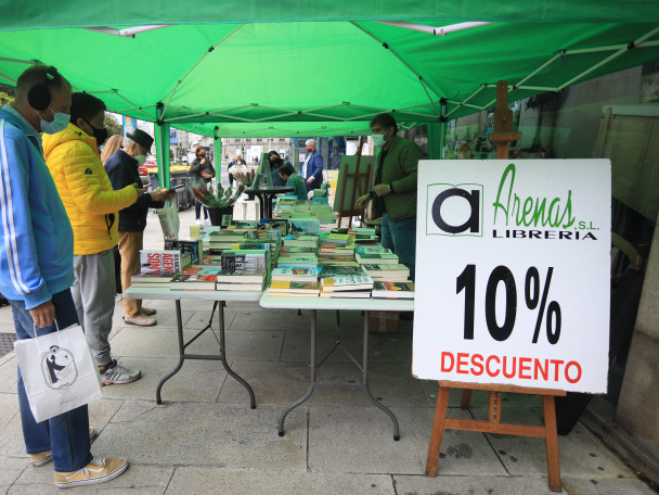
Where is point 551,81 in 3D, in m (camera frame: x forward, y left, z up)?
(3.41, -1.75, 1.32)

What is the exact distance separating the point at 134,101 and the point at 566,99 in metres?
4.58

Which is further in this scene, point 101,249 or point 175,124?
point 175,124

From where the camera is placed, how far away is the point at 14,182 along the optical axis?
1.58m

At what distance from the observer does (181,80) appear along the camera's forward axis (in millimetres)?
4369

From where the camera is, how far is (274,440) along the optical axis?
2.40 metres

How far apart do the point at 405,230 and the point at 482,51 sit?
1.66m

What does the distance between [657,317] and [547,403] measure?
32.6 inches

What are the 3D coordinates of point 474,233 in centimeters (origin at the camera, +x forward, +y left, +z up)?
(207, -70, 7)

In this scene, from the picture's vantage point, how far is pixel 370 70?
4450 millimetres

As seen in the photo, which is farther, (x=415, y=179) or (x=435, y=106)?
(x=435, y=106)

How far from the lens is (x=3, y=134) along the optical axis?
1.60 m

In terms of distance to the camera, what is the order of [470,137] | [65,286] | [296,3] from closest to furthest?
[296,3] < [65,286] < [470,137]

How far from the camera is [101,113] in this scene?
2664mm

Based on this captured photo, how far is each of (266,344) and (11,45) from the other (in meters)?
3.07

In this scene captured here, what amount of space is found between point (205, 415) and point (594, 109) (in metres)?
3.75

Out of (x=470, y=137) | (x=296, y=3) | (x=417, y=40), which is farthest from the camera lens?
(x=470, y=137)

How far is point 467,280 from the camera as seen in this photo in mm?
2064

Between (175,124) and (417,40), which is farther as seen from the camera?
(175,124)

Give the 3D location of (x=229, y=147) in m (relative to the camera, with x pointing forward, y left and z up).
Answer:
(51.88, 12.94, 12.87)

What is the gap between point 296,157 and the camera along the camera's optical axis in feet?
70.6

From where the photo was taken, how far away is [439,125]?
5.60 meters

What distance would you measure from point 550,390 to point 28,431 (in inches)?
103
